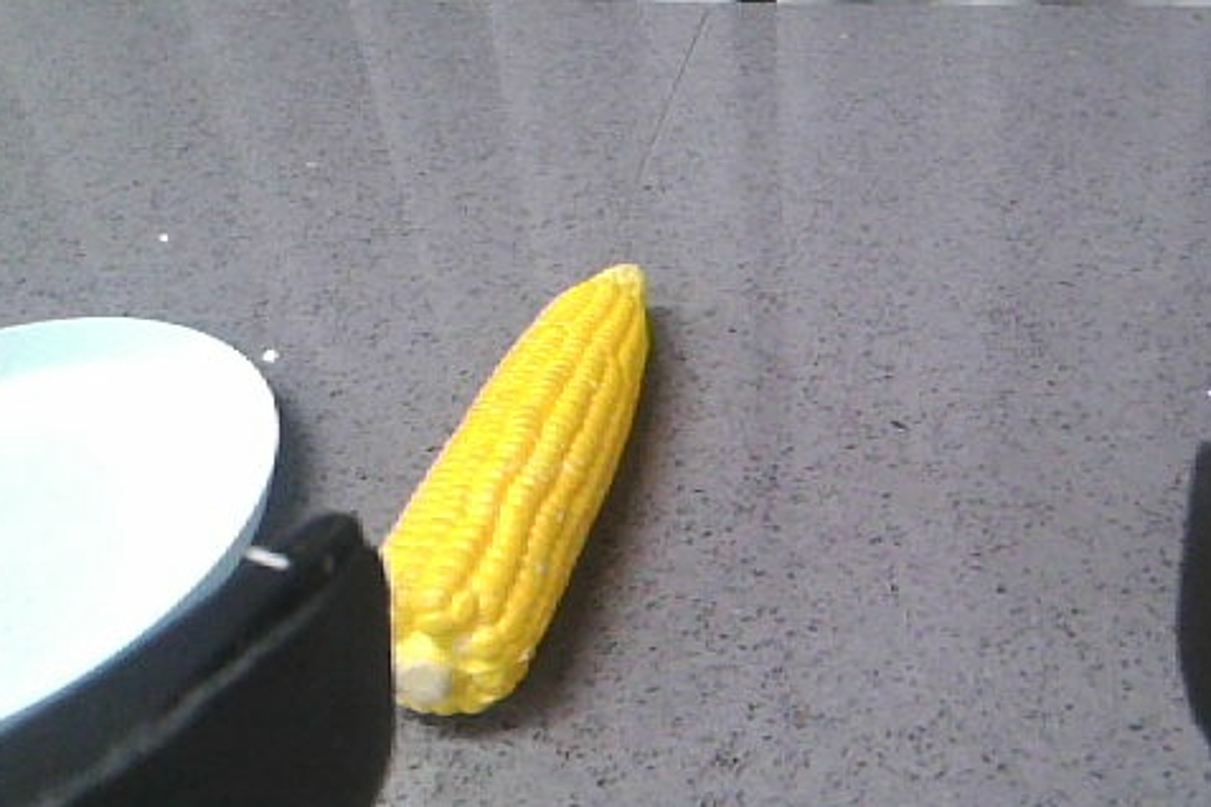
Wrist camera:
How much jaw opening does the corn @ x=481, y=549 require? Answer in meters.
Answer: 0.046 m
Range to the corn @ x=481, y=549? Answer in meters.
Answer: 0.317 m
